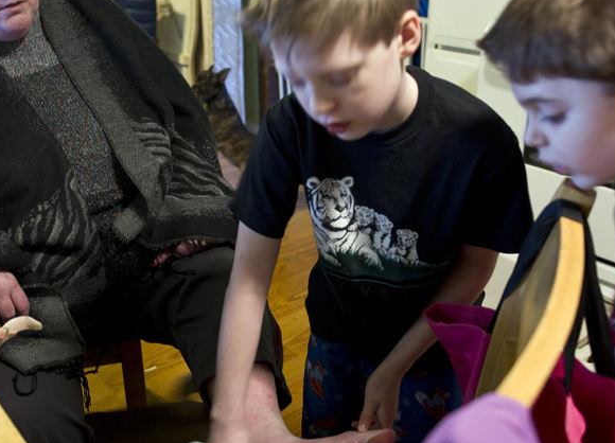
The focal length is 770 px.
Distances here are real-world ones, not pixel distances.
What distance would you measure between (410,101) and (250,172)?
24cm

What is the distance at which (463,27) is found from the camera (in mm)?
2484

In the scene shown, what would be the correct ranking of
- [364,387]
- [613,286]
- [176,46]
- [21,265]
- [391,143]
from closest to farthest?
[391,143] < [364,387] < [21,265] < [613,286] < [176,46]

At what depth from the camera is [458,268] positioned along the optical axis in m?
1.06

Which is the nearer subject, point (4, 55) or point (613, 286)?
point (4, 55)

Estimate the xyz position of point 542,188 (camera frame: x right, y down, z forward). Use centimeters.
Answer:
(72, -10, 241)

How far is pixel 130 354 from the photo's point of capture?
1.67m

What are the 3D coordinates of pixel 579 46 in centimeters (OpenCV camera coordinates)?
(22, -14, 64)

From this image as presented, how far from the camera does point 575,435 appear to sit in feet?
2.03

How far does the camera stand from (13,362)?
127cm

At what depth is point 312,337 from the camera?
1.26 meters

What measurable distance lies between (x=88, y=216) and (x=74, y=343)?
0.91 ft

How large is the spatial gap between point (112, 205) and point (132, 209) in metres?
0.04

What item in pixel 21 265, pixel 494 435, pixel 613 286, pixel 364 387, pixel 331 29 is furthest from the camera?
pixel 613 286

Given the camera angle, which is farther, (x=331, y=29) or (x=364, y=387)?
(x=364, y=387)

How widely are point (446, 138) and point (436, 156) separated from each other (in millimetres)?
25

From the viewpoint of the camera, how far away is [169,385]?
2089mm

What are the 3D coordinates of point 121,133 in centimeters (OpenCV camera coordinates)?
(-38, -18, 158)

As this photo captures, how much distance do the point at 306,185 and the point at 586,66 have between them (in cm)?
47

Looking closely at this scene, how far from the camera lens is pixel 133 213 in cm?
157

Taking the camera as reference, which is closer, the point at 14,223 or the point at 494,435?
the point at 494,435

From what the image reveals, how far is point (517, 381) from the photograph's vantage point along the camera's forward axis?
50cm

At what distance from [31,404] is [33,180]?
0.45m
